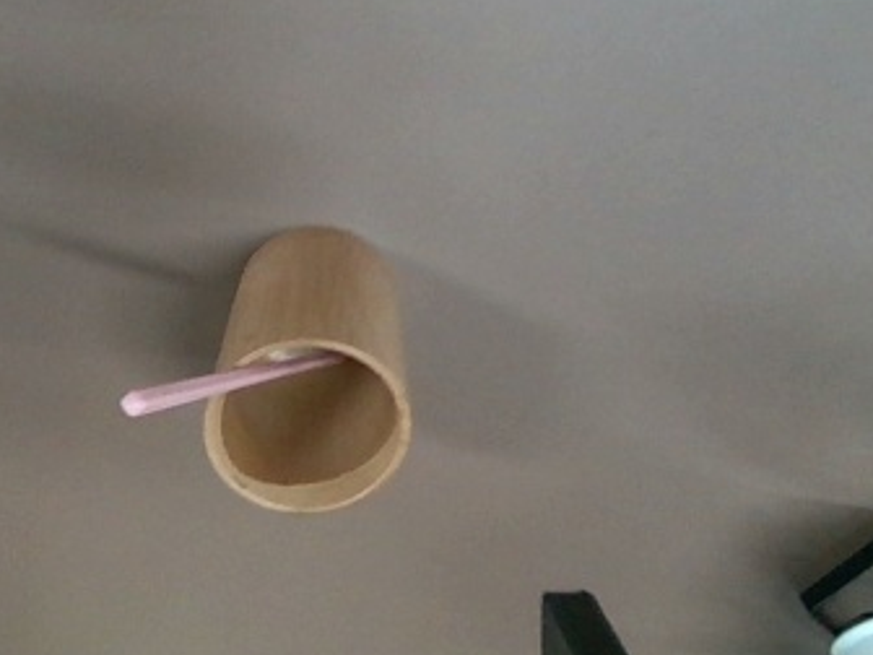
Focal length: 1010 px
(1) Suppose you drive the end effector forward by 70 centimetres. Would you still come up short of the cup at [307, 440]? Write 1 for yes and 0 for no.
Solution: 0
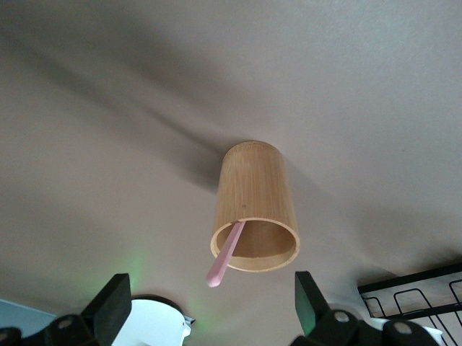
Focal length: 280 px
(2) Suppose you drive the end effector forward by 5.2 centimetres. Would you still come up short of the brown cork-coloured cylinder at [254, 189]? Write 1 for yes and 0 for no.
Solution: 1
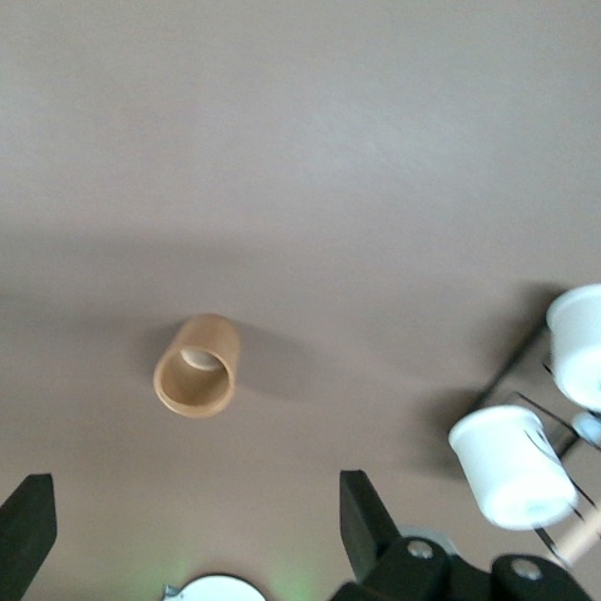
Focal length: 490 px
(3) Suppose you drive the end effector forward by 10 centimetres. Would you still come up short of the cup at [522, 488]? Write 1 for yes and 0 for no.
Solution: 1
